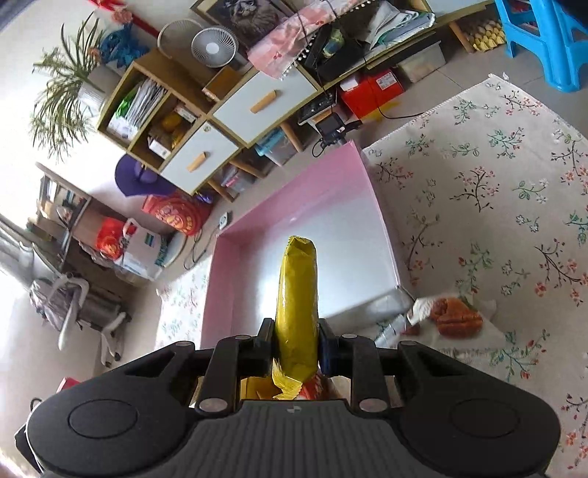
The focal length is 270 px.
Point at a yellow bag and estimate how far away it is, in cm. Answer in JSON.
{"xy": [297, 314], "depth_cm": 10.9}
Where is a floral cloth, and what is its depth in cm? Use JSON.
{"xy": [480, 185], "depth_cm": 21.2}
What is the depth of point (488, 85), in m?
0.238
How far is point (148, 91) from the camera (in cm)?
79.2
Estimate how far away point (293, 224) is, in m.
0.371
